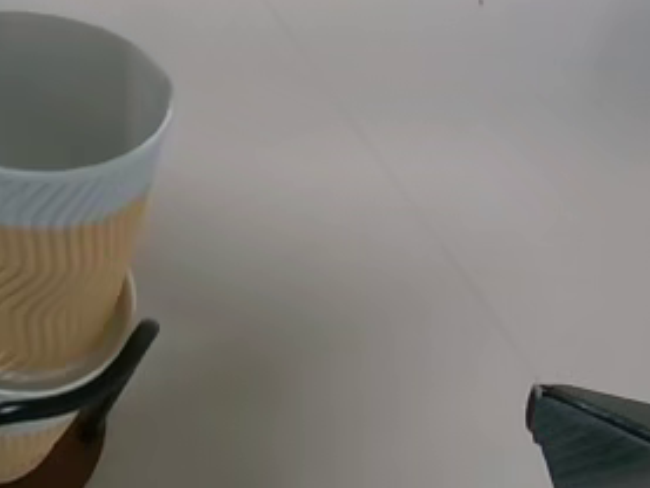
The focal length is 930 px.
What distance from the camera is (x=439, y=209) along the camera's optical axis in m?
0.496

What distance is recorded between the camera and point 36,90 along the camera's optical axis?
0.238m

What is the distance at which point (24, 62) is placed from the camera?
0.234m

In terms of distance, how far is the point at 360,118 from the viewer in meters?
0.505

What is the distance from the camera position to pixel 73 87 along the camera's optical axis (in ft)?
0.784

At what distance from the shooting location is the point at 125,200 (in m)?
0.218

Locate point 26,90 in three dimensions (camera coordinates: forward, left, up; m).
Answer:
(0.237, 0.077, 0.040)

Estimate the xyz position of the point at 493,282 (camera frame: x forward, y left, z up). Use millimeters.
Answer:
(487, -83, -20)

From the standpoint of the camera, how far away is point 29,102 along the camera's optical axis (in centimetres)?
23.8

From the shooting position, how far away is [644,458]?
0.280 feet

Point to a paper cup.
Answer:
[24, 449]
